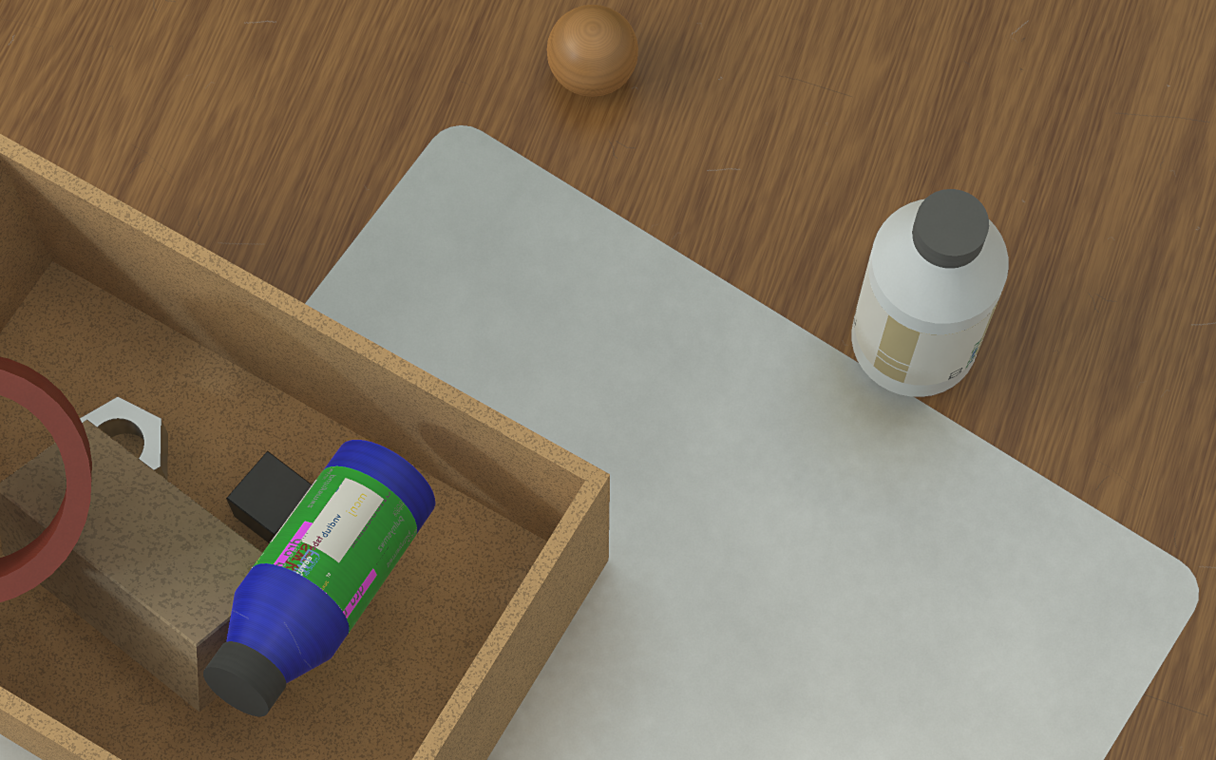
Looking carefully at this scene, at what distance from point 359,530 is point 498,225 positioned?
21.8 cm

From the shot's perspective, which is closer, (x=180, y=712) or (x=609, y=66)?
(x=180, y=712)

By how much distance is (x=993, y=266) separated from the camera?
1.038 metres

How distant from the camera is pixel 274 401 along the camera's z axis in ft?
3.670

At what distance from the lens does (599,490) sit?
3.220 feet

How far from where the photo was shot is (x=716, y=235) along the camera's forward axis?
1.152 meters

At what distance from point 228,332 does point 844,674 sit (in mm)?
307

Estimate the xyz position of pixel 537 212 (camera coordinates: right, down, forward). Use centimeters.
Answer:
(-3.3, -7.8, 115.5)

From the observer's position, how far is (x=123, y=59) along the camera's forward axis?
46.57 inches

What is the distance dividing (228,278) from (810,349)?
27.6cm

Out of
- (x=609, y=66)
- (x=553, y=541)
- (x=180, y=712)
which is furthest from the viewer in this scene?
(x=609, y=66)

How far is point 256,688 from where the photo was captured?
95.4 centimetres

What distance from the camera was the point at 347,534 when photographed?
3.227 ft

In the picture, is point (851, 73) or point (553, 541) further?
point (851, 73)

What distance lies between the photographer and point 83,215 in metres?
1.046

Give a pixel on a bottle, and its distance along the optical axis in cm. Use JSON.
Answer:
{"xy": [319, 574], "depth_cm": 97.3}

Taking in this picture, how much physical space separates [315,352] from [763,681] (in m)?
0.241

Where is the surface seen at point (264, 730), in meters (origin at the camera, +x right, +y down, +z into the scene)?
(-0.148, 0.150, 1.066)
